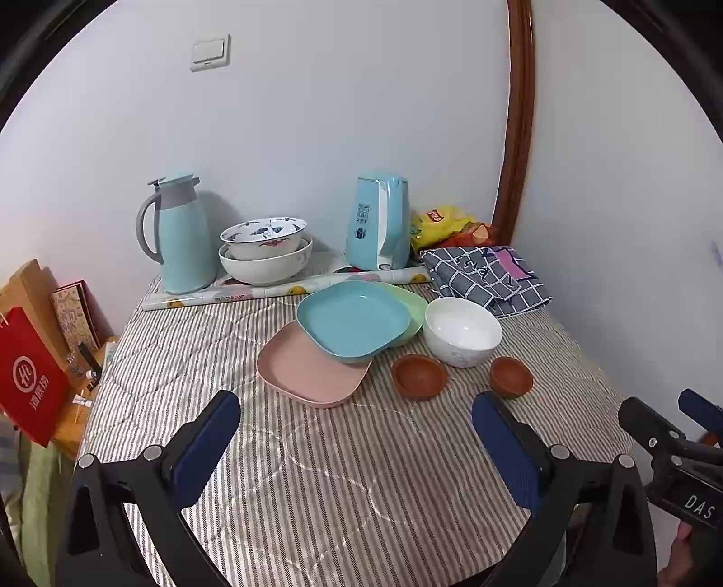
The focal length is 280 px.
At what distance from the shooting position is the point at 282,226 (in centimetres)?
58.9

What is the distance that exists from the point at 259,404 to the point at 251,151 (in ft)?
1.690

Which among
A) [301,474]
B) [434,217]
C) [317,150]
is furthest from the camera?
[434,217]

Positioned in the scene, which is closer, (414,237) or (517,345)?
(517,345)

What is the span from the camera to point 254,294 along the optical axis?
1.594 ft

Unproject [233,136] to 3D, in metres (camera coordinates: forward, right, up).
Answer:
(0.468, -0.268, 0.385)

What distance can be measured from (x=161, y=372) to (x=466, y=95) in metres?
0.901

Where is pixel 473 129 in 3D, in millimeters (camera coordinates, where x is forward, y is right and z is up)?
(581, 314, 499)

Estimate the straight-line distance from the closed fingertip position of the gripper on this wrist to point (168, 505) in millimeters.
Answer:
99

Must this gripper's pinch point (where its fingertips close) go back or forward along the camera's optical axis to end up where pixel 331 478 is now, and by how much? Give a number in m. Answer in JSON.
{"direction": "forward", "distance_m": 0.120}

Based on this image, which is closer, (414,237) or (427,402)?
(427,402)

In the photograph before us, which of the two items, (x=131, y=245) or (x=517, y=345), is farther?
(x=131, y=245)

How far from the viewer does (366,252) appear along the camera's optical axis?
0.560 metres

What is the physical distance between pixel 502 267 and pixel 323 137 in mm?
491

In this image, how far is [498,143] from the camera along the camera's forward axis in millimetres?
618

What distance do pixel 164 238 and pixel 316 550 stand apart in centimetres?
54.6

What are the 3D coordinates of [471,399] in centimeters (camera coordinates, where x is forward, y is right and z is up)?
(34.1, 15.5, -11.6)

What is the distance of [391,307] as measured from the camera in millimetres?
400

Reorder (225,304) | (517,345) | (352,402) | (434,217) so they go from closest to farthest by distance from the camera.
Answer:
1. (352,402)
2. (517,345)
3. (225,304)
4. (434,217)

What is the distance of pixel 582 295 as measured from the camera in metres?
0.519

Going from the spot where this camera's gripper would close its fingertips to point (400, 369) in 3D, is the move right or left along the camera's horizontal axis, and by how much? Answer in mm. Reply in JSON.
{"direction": "right", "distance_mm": 57}

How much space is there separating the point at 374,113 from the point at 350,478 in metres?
0.687

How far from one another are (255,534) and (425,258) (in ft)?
1.754

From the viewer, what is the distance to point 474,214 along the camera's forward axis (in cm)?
73.8

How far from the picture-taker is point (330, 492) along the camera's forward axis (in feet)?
0.779

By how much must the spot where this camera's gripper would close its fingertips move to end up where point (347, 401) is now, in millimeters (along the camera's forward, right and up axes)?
(203, -12, -74)

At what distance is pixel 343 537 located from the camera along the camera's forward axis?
200mm
